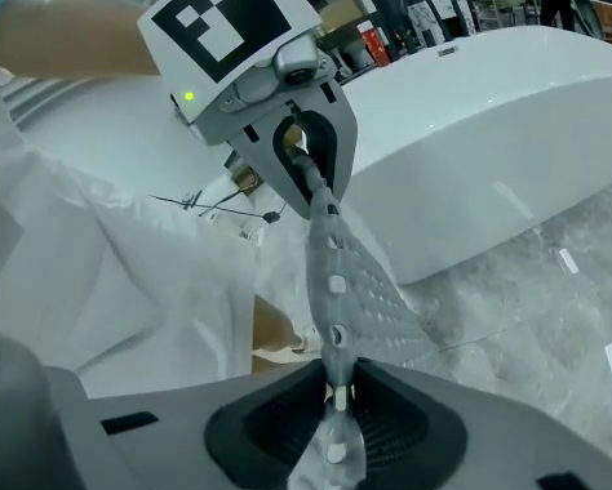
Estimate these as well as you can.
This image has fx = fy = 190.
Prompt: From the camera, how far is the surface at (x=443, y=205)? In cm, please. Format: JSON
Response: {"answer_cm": 44.0}

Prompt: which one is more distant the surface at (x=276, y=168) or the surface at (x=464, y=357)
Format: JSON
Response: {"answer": "surface at (x=464, y=357)"}

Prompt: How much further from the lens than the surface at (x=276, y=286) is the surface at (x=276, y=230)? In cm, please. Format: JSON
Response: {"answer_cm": 36.4}

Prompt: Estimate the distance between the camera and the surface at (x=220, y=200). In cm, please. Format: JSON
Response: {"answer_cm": 195.9}

